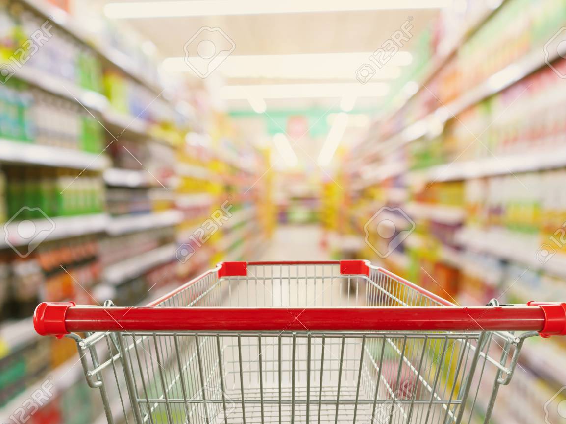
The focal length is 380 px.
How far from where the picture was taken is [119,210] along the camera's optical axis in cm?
275

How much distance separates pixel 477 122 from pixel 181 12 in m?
4.50

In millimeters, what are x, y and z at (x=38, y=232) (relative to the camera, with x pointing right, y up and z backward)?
(-1154, -96, -1816)

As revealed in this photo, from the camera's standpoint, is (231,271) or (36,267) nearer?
(231,271)

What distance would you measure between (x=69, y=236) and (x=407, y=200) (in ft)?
10.9

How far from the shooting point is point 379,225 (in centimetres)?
595

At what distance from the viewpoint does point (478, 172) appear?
7.63 feet

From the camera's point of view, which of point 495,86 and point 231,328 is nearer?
point 231,328

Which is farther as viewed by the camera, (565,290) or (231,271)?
(565,290)

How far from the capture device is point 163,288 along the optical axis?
11.3ft

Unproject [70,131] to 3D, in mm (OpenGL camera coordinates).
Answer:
(-1162, 439, -2101)

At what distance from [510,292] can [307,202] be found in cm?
1506

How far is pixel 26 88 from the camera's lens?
73.2 inches

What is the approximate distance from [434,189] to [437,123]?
60 cm

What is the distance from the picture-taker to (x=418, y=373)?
2.35ft

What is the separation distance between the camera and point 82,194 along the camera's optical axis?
7.14ft

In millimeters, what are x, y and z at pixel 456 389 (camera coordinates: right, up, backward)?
(1115, -1144, -2375)

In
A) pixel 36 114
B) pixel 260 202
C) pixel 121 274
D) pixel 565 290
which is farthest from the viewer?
pixel 260 202

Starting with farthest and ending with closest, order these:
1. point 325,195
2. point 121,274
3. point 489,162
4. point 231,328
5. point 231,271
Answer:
point 325,195 → point 121,274 → point 489,162 → point 231,271 → point 231,328

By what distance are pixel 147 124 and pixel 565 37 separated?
2814 mm

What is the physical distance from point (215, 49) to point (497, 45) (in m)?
5.69

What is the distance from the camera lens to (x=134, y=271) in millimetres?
2806

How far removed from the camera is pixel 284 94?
10.5 metres
